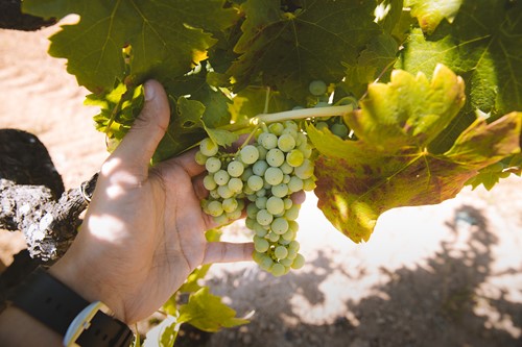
> What distance is the bunch of grapes at (262, 190) from the camera at (centimeters)?
The depth is 50 cm.
> Distance, the bunch of grapes at (262, 190) to the vine stem at (289, 116) (centimeters)?
Just about 7 cm.
> What's the minimum gripper opening that fits around the bunch of grapes at (262, 190) (centimeters)?
About 9 cm, judging by the image.
